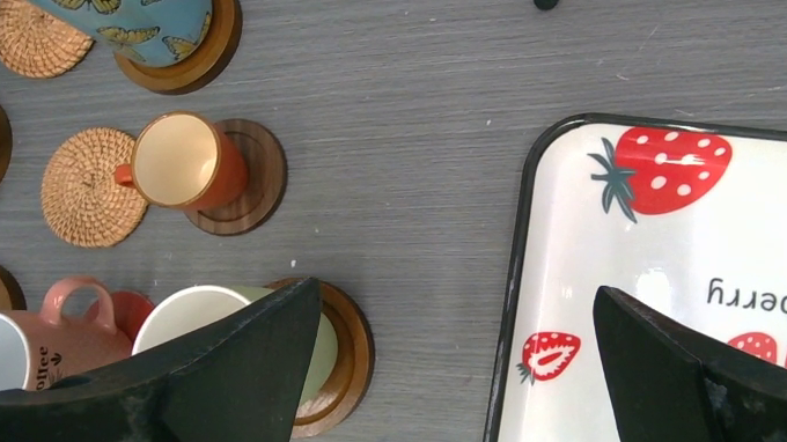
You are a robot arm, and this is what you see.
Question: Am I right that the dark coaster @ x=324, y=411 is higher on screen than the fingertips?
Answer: no

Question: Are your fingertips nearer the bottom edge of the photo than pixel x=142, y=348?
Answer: no

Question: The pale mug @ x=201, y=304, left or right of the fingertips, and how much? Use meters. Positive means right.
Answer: -0.133

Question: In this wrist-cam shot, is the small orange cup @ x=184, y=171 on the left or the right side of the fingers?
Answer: left

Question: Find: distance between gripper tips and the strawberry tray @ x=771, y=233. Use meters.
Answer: 0.255

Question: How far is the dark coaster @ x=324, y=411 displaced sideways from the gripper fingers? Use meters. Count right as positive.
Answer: -0.090

